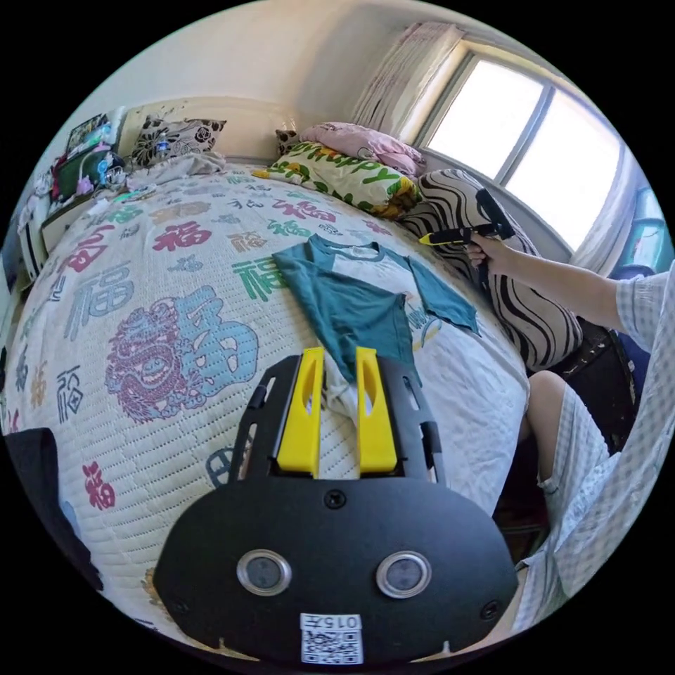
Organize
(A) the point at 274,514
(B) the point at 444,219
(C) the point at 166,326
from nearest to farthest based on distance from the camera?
1. (A) the point at 274,514
2. (C) the point at 166,326
3. (B) the point at 444,219

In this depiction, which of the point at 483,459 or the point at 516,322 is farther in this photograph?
the point at 516,322

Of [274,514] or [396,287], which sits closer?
[274,514]

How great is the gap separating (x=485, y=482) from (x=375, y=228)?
0.967 meters

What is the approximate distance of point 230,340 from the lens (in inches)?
9.66

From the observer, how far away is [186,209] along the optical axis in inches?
17.05

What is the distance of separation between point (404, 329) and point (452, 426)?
0.198 m

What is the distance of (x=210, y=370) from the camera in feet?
0.694

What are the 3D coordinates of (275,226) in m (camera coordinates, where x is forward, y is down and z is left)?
(0.484, -0.332, 0.183)

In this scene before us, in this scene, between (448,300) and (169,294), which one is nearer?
(169,294)

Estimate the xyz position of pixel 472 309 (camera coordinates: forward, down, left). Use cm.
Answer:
(57.2, -11.9, -44.0)

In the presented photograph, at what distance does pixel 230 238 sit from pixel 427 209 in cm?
120.1

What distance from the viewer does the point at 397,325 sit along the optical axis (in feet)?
1.217

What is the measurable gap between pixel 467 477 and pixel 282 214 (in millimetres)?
826

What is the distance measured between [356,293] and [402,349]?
5.67 inches

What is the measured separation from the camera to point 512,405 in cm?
38.4

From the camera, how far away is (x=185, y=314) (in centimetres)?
24.2

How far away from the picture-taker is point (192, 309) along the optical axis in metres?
0.250

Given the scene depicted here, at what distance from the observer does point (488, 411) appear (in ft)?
1.101

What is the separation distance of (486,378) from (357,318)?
355mm

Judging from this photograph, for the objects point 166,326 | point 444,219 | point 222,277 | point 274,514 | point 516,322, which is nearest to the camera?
point 274,514

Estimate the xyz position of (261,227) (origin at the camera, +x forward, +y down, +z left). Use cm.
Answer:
(46.0, -31.9, 21.5)

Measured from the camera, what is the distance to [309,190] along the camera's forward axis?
0.957 metres
